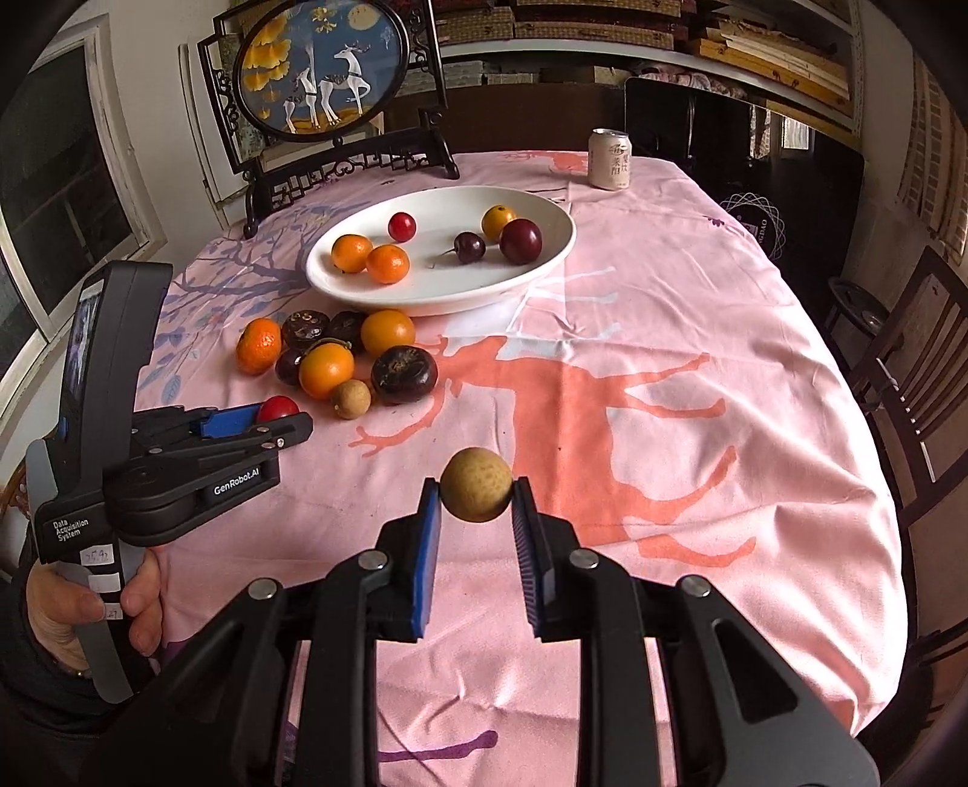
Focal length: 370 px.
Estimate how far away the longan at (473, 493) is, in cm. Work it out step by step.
Real size ≈ 2.5 cm
Edge pixels: (460, 520), (494, 452)
Apparent size = sqrt((494 - 460)^2 + (520 - 452)^2) = 76 px
Distance from the camera = focal length * real size / apparent size = 370 * 2.5 / 76 = 12.2 cm
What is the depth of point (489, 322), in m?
0.272
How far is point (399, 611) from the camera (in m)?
0.066
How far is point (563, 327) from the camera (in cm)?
26.0
